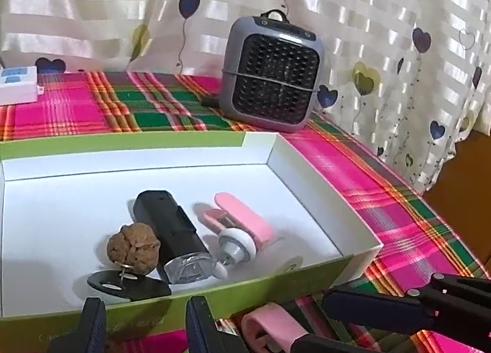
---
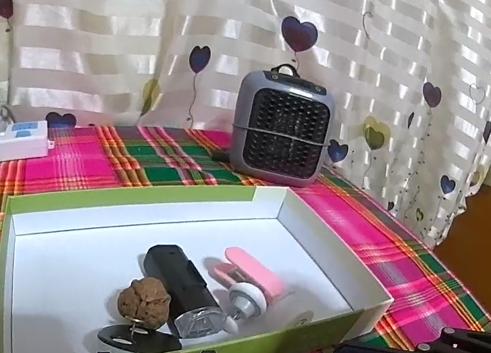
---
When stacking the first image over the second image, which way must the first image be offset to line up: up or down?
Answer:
down
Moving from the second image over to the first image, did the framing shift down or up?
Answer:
down
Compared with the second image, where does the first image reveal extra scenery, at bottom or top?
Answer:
bottom
